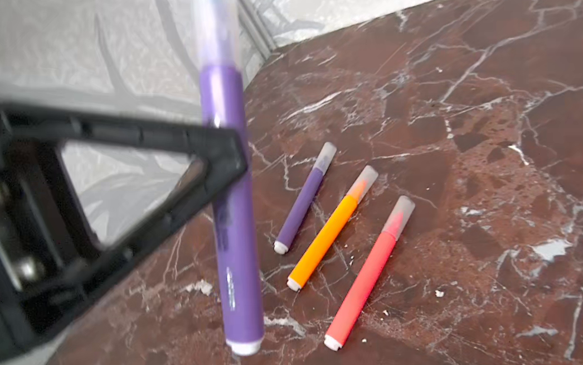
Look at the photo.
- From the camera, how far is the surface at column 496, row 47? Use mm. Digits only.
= 404
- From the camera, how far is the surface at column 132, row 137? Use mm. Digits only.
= 123
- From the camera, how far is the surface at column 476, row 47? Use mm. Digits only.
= 424
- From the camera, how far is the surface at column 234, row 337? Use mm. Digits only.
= 139
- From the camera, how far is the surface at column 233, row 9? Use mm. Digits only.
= 137
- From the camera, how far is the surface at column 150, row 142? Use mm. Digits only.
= 126
